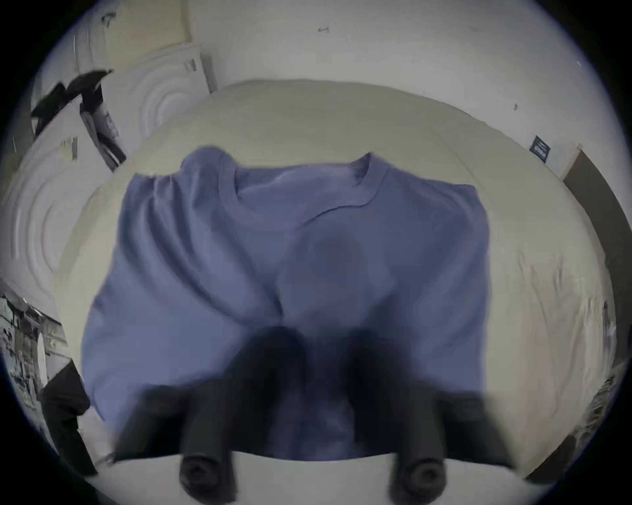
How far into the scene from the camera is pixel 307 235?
0.143 metres

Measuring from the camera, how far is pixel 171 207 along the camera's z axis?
0.486 ft

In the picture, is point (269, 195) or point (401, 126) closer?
point (269, 195)

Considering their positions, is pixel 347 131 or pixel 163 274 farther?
pixel 347 131

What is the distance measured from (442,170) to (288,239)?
0.646ft

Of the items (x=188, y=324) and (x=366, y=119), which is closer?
(x=188, y=324)

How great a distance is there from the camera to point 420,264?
0.454 feet

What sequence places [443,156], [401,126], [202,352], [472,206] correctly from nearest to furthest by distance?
[202,352] → [472,206] → [443,156] → [401,126]

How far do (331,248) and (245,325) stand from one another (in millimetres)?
87

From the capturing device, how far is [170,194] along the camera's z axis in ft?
0.504

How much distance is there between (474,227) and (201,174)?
0.280 m

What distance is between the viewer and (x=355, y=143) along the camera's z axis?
20.0 cm

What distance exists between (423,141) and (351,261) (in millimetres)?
234

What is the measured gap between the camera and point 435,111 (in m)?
0.366

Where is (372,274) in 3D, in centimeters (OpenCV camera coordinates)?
(4.2, 1.6, 13.7)

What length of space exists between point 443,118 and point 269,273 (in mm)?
565

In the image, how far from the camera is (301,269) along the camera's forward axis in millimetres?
134

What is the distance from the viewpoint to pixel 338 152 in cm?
18.7

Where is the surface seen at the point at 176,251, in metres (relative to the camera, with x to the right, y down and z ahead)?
(-0.127, -0.002, 0.139)

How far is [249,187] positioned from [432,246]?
0.172 meters

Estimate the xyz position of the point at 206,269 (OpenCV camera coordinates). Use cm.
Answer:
(-9.0, 1.3, 13.6)

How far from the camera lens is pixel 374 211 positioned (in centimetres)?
14.8

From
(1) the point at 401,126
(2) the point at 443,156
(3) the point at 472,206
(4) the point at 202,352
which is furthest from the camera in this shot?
(1) the point at 401,126
